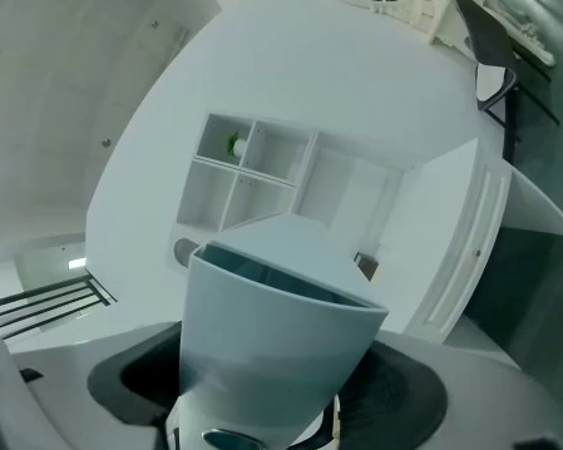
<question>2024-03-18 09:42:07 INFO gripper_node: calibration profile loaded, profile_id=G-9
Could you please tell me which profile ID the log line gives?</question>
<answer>G-9</answer>
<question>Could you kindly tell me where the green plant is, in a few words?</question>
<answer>In a cubby of the white shelves</answer>
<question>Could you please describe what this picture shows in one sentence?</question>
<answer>A tilted wide-angle view from a gripper's camera shows a pale gripper part in front of a white room with built-in shelves, a white door, a dark chair and a black railing.</answer>
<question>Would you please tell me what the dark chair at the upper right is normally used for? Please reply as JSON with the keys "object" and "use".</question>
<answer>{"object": "chair", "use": "sitting on"}</answer>
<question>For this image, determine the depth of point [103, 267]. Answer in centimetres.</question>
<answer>Seen from the camera, point [103, 267] lies at a depth of 145.0 cm.</answer>
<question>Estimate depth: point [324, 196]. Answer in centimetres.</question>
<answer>The distance from the camera to point [324, 196] is 93.8 cm.</answer>
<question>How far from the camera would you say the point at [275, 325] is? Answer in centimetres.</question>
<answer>Measured from the camera, the point at [275, 325] is 6.1 cm away.</answer>
